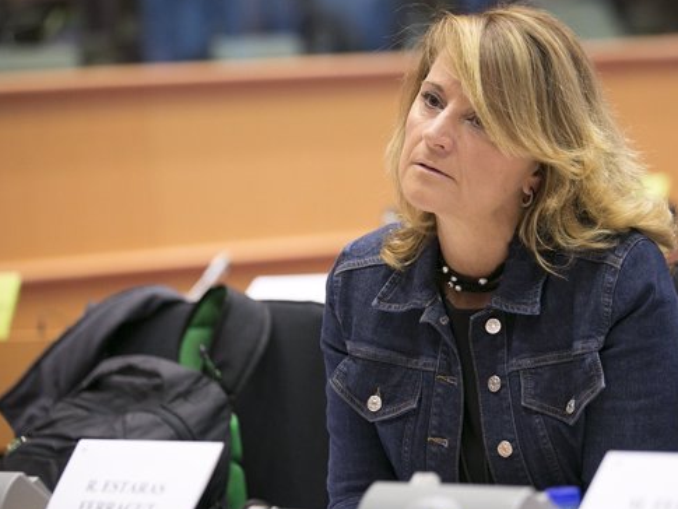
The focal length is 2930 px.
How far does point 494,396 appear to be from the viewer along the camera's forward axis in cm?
448

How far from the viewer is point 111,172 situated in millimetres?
10226

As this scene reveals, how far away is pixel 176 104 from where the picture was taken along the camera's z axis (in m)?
10.4

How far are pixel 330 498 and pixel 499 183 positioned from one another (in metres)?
0.58

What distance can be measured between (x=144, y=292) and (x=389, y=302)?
1.04 meters

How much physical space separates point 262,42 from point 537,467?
6.88 meters

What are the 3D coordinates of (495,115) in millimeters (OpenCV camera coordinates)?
(236, -210, 4422)

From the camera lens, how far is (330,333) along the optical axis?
4.82 metres

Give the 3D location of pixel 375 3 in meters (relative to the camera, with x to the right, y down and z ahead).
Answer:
(0.15, -1.02, 11.94)

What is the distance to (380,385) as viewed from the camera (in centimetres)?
462

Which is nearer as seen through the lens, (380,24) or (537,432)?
(537,432)

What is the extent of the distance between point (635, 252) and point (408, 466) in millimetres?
500

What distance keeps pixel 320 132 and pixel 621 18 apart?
212 centimetres

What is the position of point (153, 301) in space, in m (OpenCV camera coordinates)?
(-0.35, 0.09, 5.60)

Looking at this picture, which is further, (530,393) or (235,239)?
(235,239)

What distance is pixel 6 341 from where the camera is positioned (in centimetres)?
631

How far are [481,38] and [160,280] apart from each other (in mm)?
5949

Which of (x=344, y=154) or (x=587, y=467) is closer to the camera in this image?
(x=587, y=467)

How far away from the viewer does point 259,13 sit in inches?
457

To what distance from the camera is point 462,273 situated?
4677 mm

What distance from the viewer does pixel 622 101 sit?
1141 centimetres
